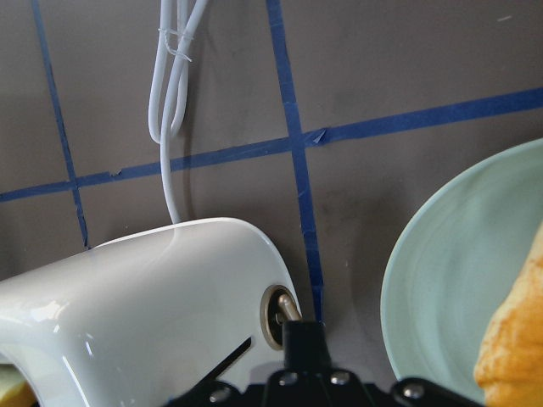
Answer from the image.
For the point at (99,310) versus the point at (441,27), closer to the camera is the point at (99,310).
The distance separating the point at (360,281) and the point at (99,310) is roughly sixteen centimetres.
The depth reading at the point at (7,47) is thirty-nine centimetres.
